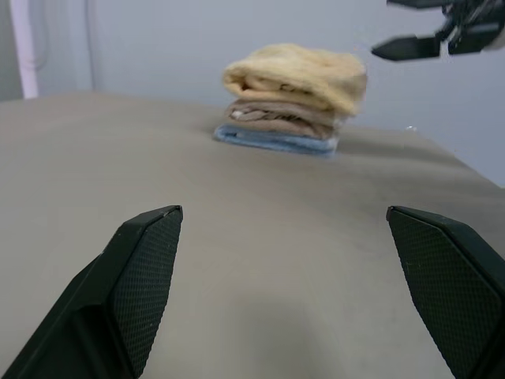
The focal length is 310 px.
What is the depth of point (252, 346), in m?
0.131
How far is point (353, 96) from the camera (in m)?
0.381
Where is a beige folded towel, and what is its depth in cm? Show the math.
Location: (276, 115)
Endpoints: (227, 110), (338, 125)
Size in pixels = √((338 - 227)² + (125 - 110)²) = 112 px
True size ≈ 14.3 cm
Depth = focal length · true size / size in pixels = 310 · 14.3 / 112 = 39.6 cm
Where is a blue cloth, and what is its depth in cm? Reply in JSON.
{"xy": [271, 140], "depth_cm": 41.0}
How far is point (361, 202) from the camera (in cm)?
29.2
